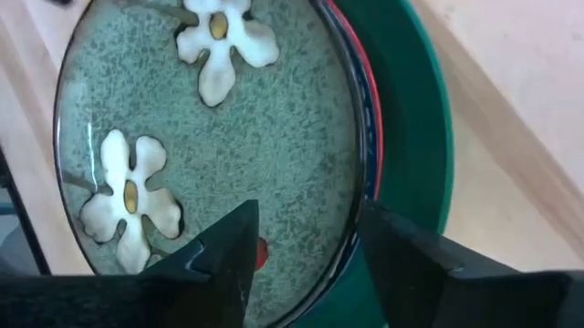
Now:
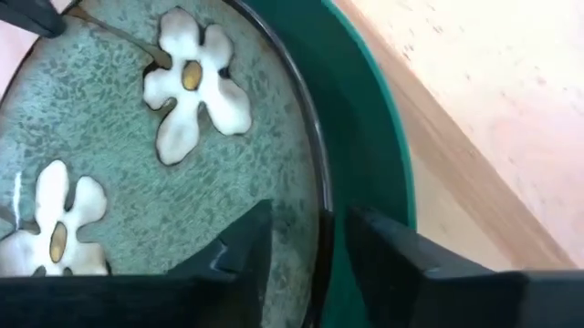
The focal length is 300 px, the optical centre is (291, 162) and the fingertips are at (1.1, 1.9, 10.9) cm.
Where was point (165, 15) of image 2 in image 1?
out of view
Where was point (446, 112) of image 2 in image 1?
[484, 71]
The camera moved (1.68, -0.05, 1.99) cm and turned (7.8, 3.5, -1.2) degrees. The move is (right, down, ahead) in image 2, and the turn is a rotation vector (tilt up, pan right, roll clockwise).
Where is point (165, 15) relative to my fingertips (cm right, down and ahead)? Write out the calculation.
Same point in image 1: out of view, so can't triangulate
Estimated depth ~ 13.9 cm
Right of the camera = (x - centre x) * depth / focal length = (165 - 291) * 13.9 / 300 = -5.8 cm
Down from the camera = (y - centre y) * depth / focal length = (15 - 162) * 13.9 / 300 = -6.8 cm
Offset = (right, down, depth) - fingertips = (-5.8, -6.8, 13.9) - (1.1, 1.9, 10.9) = (-6.9, -8.7, 3.0) cm
Is that point where the fingertips would close? no
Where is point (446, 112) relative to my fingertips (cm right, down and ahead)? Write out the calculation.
Same point in image 1: (484, 71)
Lens distortion: small
Without the rotation = (484, 71) rotated by (-7.8, -3.5, 1.2) degrees = (455, 120)
Shift in x = 455 - 446 = 9 px, too small to triangulate
Estimated depth ~ 12.3 cm
Right of the camera = (x - centre x) * depth / focal length = (446 - 291) * 12.3 / 300 = 6.4 cm
Down from the camera = (y - centre y) * depth / focal length = (112 - 162) * 12.3 / 300 = -2.0 cm
Offset = (right, down, depth) - fingertips = (6.4, -2.0, 12.3) - (1.1, 1.9, 10.9) = (5.3, -3.9, 1.4) cm
Is that point where the fingertips would close? no
